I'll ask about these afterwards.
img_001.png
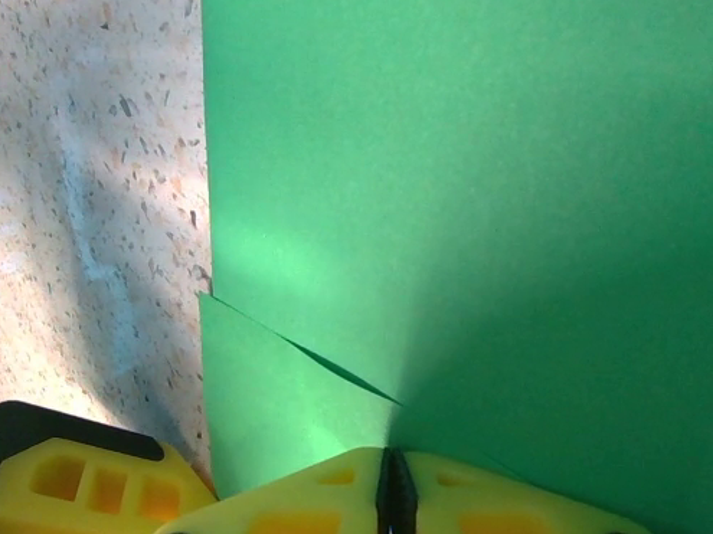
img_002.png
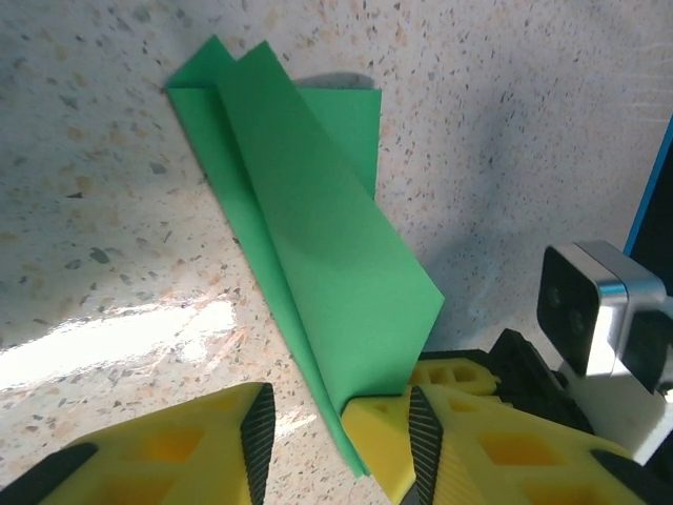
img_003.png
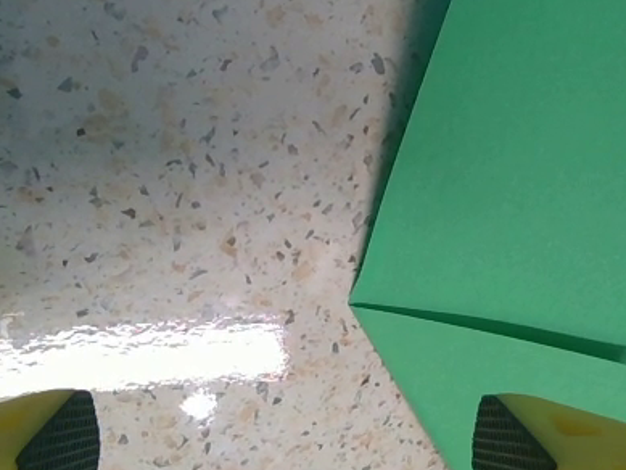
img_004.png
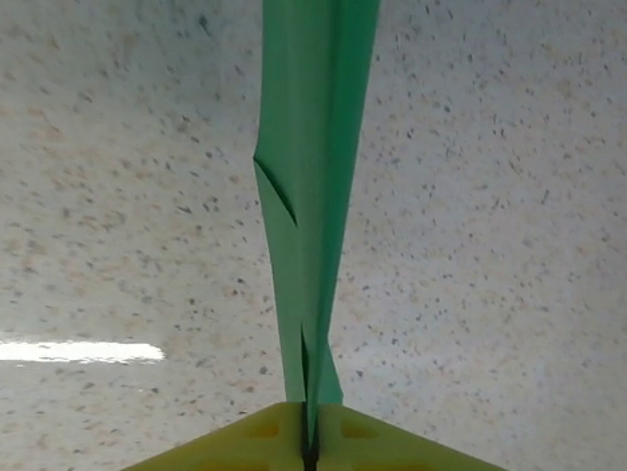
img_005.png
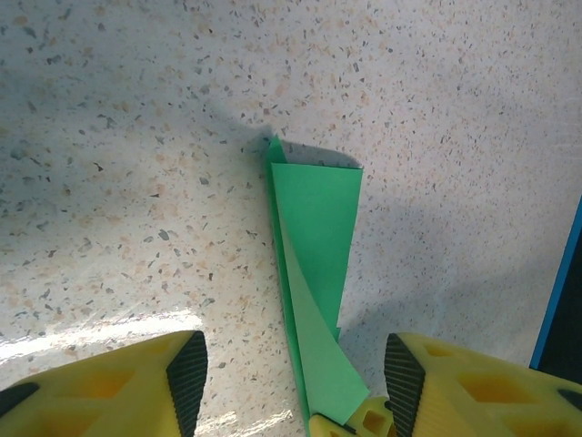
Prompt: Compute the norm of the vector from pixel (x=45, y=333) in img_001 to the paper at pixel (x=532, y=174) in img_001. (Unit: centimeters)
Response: 20 centimetres

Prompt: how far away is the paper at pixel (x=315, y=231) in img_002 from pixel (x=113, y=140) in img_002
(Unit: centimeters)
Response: 6 centimetres

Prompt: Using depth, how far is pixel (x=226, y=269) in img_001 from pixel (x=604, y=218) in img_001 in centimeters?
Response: 7 centimetres

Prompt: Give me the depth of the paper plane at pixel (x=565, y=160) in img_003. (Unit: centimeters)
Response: 15 centimetres

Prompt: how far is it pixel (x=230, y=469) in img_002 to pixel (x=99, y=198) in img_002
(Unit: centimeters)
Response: 7 centimetres

